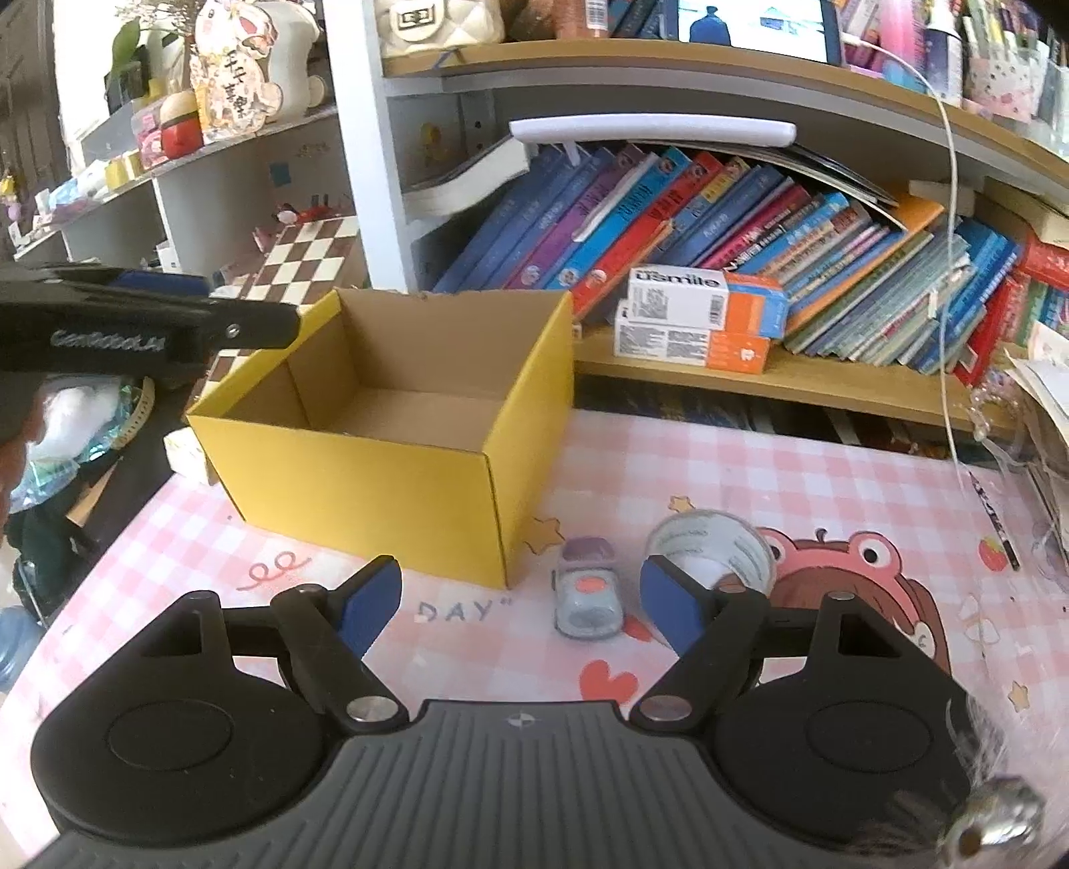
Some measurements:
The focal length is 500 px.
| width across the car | 37 mm |
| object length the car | 62 mm |
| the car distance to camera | 277 mm |
